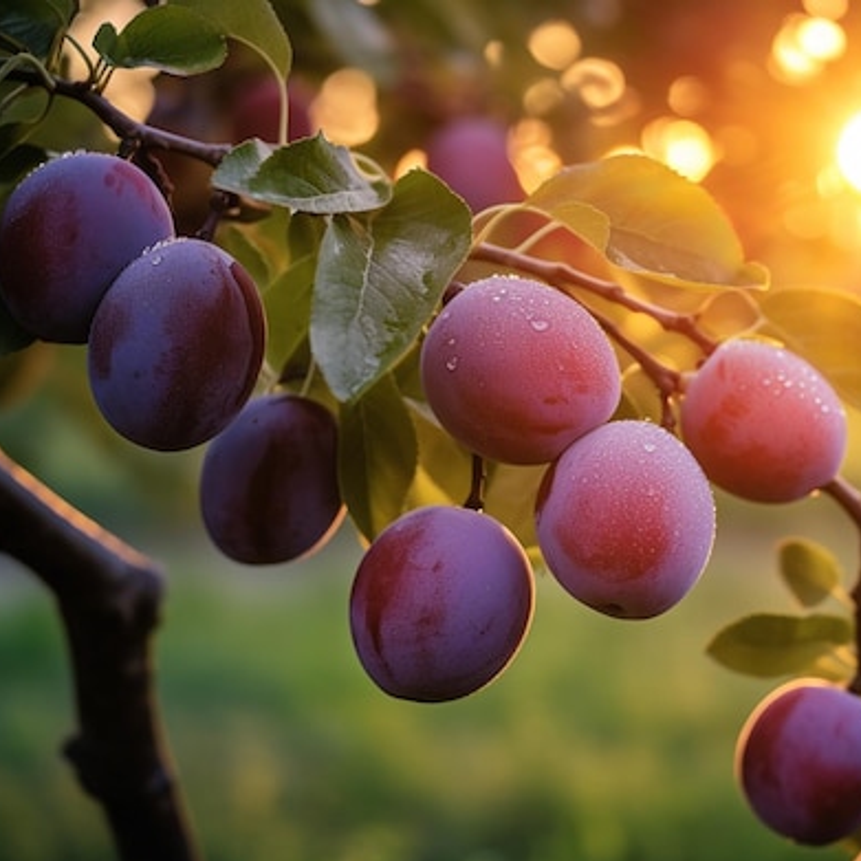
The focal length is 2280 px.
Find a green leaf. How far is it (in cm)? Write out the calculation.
Position in the image: (648, 221)
Edge pixels: (549, 179), (765, 274)
Apparent size = √((765 − 549)² + (274 − 179)²) = 236 px
Real size ≈ 6.2 cm
Depth = focal length × real size ÷ apparent size = 2280 × 6.2 ÷ 236 = 59.9 cm
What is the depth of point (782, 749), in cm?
68.6
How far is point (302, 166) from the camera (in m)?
0.542
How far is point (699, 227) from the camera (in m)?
0.600
